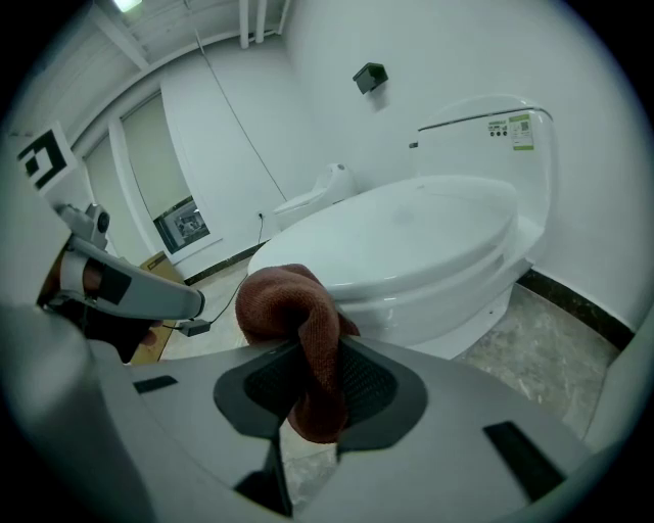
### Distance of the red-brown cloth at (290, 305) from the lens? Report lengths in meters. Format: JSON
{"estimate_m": 0.097}

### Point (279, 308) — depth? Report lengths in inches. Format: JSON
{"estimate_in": 3.8}

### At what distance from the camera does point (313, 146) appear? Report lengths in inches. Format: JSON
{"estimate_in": 62.3}

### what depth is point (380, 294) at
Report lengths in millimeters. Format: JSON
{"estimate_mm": 112}

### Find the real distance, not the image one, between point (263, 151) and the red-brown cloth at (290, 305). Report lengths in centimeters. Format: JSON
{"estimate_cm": 195.0}

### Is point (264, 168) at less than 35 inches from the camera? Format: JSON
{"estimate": false}

